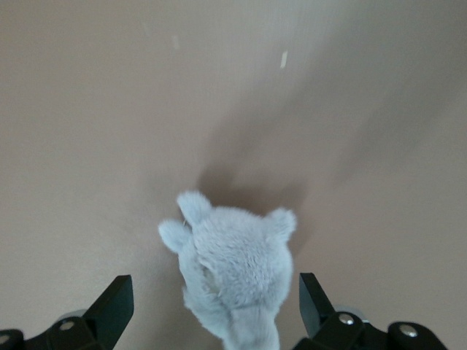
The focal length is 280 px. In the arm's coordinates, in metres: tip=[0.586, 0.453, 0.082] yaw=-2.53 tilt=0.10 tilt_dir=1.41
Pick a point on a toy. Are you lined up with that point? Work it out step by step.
Toy: pixel (235, 270)
Going straight down, the gripper lands at: (216, 278)
Gap right in the image ≈ 0.011 m
Gap up in the image ≈ 0.006 m
Image right, in the arm's axes = (cos(yaw), sin(yaw)) = (cos(-2.53), sin(-2.53)) = (-0.819, -0.574)
Image up, in the arm's axes = (-sin(yaw), cos(yaw)) = (0.574, -0.819)
Move = gap right × image right + gap up × image up = 0.011 × (-0.819, -0.574) + 0.006 × (0.574, -0.819) = (-0.006, -0.011) m
New position = tip + move = (0.586, 0.453) + (-0.006, -0.011) = (0.580, 0.442) m
Distance to move = √((-0.006)² + (-0.011)²) = 0.013 m
Lined up (within 0.02 m)? 0.013 < 0.02, so yes
